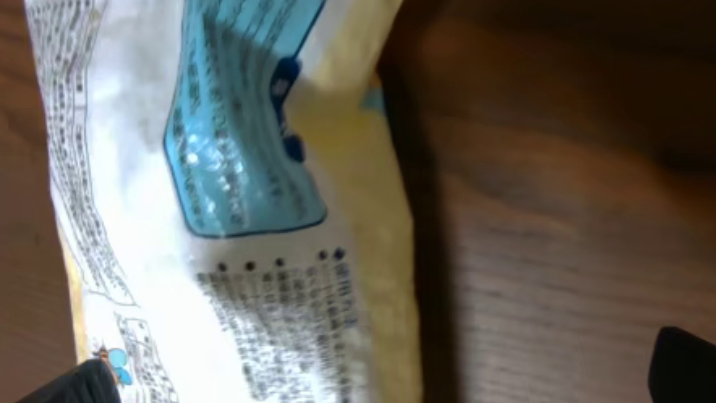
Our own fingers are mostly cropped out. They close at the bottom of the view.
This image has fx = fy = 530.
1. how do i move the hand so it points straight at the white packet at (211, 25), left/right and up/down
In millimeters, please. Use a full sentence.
You point straight at the white packet at (211, 25) after moving 31 millimetres to the left and 59 millimetres up.
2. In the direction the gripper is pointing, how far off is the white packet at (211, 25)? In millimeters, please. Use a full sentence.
The gripper's remaining advance to be level with the white packet at (211, 25) is 38 millimetres.
